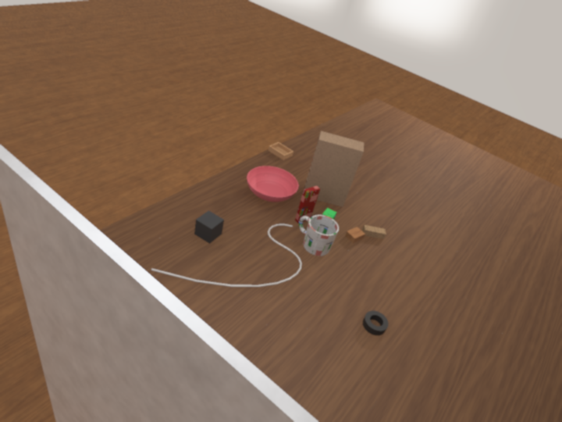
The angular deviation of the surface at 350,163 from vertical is 0°.
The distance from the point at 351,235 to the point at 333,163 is 0.217 metres.
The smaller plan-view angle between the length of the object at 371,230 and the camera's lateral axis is 4°.
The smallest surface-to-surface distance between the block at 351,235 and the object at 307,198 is 0.111 metres.
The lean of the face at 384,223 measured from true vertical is 90°.
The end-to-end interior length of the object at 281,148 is 0.064 metres.
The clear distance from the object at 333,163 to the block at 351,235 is 0.112 metres.
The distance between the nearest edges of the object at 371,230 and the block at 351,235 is 0.010 metres.
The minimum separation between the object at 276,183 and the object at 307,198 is 0.053 metres.
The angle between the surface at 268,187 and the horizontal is 0°.
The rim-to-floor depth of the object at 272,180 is 0.043 metres.
